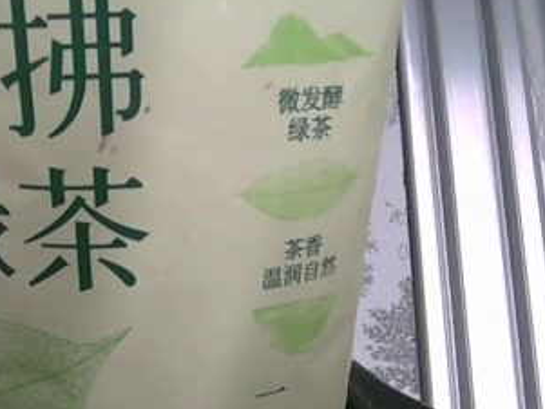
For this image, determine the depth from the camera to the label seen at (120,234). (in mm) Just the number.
72
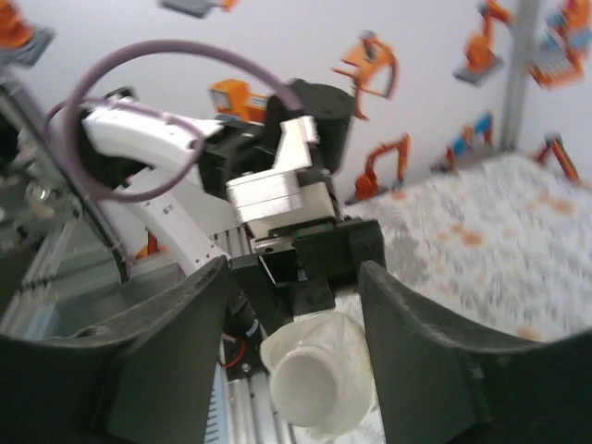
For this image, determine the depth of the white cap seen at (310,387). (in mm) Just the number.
148
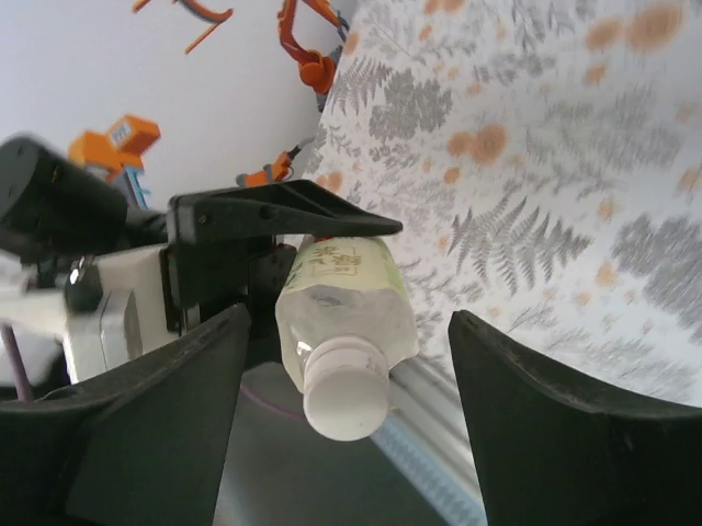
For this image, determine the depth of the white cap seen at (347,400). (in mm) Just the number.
143
